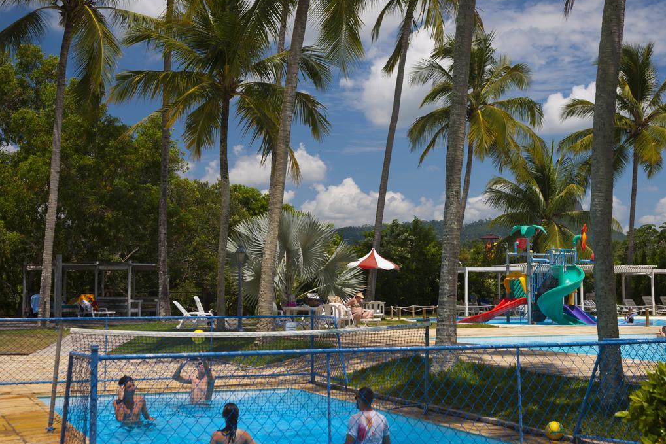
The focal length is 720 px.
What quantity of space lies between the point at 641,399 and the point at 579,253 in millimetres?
31992

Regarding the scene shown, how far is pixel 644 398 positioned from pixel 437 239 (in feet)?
114

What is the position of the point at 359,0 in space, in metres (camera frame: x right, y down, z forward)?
(0.87, -7.32, 23.52)

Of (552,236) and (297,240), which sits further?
(552,236)

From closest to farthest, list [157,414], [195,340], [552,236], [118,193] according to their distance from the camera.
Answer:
1. [157,414]
2. [195,340]
3. [118,193]
4. [552,236]

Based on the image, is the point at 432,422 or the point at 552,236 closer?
the point at 432,422

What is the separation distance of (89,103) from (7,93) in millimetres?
10635

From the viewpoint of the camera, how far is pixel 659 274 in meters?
43.5

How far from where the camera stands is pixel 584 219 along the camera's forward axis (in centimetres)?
3920

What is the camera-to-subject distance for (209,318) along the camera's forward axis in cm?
1226

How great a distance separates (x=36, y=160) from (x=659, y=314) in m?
30.5

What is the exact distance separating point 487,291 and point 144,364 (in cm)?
3562

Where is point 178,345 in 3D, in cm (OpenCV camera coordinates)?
(-259, 207, 1205)

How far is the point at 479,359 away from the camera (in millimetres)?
7817

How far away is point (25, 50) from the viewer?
33.5 metres

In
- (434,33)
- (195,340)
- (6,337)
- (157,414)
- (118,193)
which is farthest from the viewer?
(118,193)

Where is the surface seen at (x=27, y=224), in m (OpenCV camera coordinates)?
(-12.51, 0.10, 29.39)

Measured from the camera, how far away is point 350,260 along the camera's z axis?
27.6 meters

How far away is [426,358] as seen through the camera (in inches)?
308

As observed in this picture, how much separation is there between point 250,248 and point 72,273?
14.6 metres

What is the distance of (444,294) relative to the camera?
473 inches

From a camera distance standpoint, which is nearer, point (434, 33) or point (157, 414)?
point (157, 414)

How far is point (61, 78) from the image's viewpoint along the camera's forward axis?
22.3 metres
